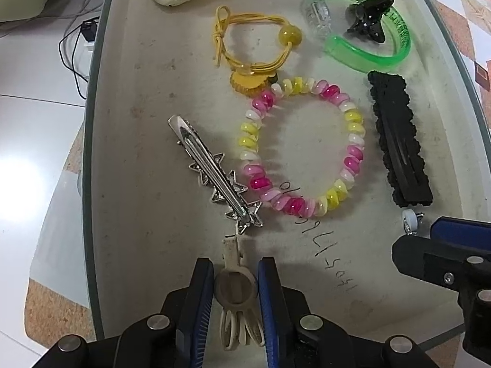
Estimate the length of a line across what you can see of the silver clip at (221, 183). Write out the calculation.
Real span ≈ 6.7 cm
Edge pixels: (170, 118), (255, 226)
Span in pixels = √((255 − 170)² + (226 − 118)²) = 137 px
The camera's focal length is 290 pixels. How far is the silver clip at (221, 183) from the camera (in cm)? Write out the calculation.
Depth = focal length × real span ÷ span in pixels = 290 × 6.7 ÷ 137 = 14.2 cm
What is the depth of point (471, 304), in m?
0.064
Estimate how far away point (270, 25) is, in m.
0.159
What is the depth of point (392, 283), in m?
0.135
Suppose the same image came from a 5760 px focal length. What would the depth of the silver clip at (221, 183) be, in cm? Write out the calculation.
Depth = focal length × real span ÷ span in pixels = 5760 × 6.7 ÷ 137 = 281.7 cm
